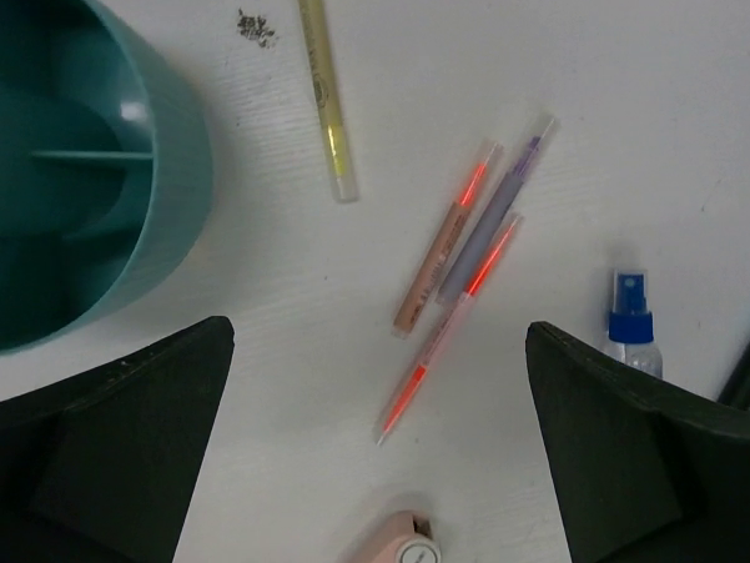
Operator: Does the thin yellow pen seen at (312, 0) lie on the left-hand or right-hand side of the gripper?
Robot: Left.
Operator: Does the orange pen seen at (431, 352) lie on the left-hand or right-hand side of the gripper?
Robot: Right.
Operator: How far does the camera sit from the thin yellow pen seen at (312, 0)?
Robot: 24.9 cm.
